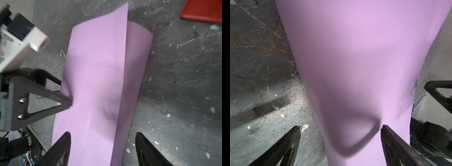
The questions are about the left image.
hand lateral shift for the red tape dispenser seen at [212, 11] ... Right 13.8 cm.
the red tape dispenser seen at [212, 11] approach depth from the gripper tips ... 7.9 cm.
